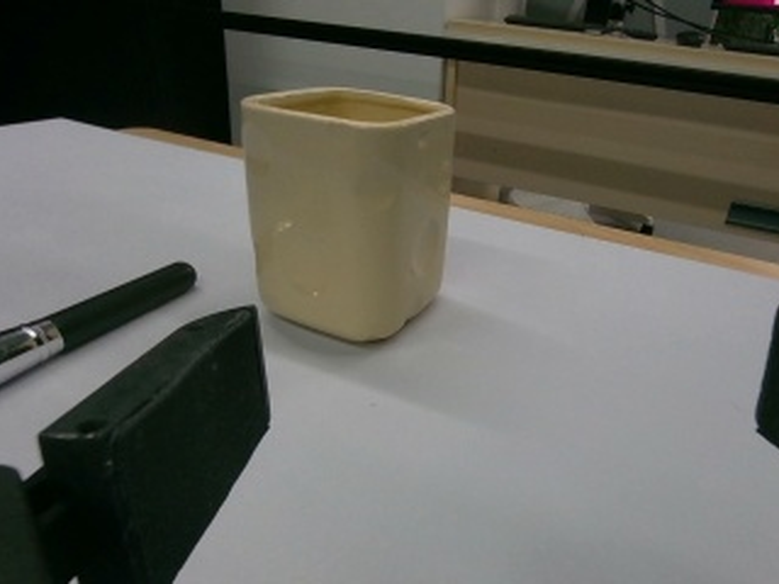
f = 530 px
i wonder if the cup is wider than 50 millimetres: Yes.
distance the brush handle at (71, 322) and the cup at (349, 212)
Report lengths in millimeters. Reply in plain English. Taking depth into account, the brush handle and the cup are 139 millimetres apart.
